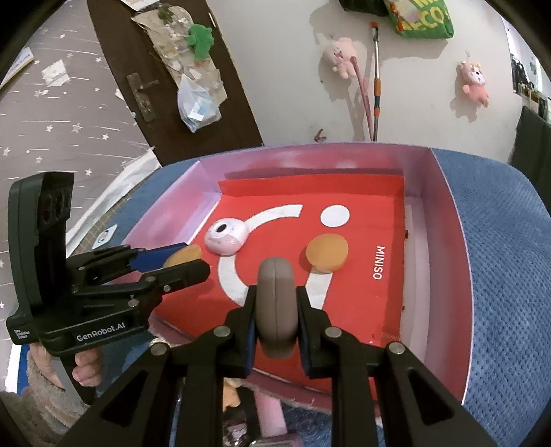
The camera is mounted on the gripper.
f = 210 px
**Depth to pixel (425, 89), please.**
roughly 69.0 cm

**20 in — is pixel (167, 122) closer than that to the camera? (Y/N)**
N

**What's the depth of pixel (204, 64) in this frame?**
roughly 79.6 cm

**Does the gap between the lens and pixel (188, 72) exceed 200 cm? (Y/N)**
N

